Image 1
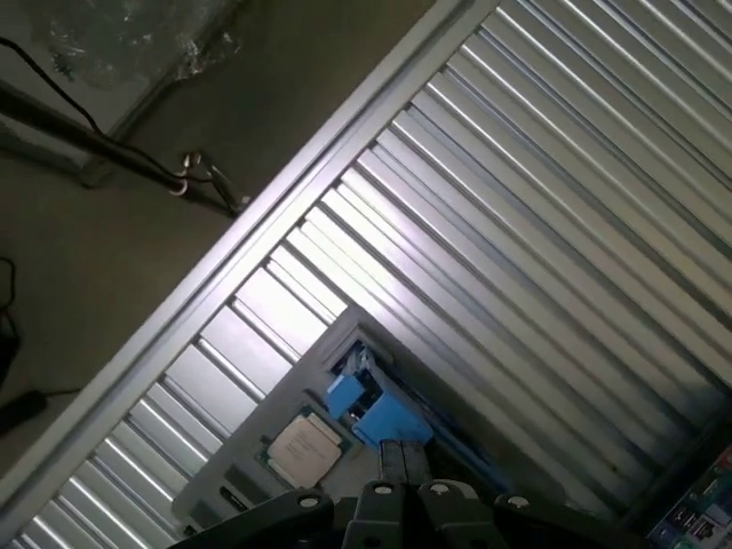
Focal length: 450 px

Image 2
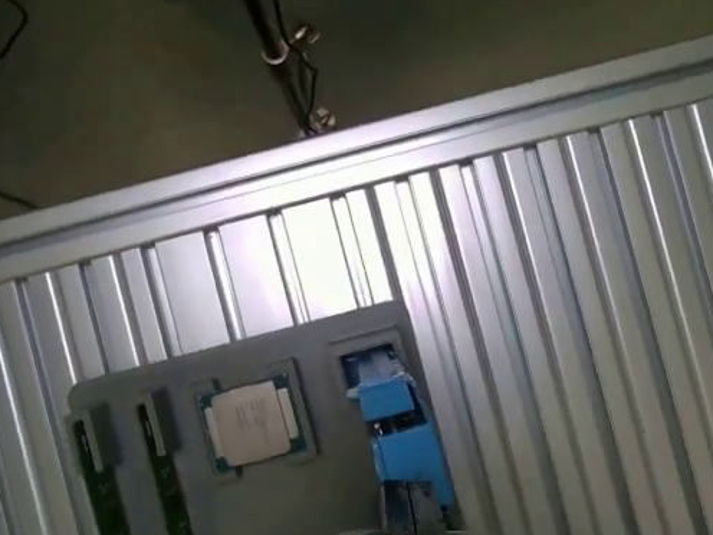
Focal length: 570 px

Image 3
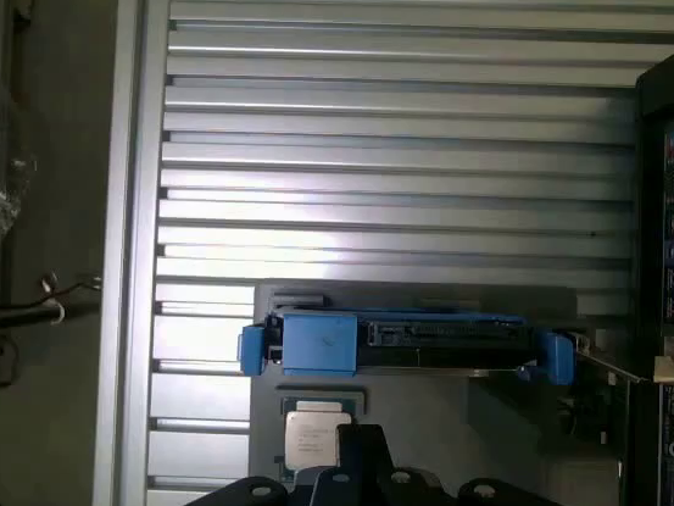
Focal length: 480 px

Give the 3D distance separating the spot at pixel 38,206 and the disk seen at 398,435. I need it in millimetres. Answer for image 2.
1222 mm or so.
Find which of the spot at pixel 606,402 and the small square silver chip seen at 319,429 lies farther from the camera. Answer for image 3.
the small square silver chip seen at 319,429
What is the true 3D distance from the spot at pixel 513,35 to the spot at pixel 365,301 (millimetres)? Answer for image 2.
Approximately 1003 mm.
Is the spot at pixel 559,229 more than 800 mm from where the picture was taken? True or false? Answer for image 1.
false
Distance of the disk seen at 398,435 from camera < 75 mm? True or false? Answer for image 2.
false
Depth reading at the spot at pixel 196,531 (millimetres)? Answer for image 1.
Roughly 301 mm.
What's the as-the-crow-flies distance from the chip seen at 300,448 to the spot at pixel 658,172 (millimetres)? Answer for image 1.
Roughly 333 mm in a straight line.
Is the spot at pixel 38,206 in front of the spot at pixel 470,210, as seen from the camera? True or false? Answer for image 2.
false
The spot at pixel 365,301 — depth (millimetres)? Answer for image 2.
That's 337 mm.
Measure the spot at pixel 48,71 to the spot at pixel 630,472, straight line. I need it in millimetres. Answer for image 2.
I'd say 1300 mm.
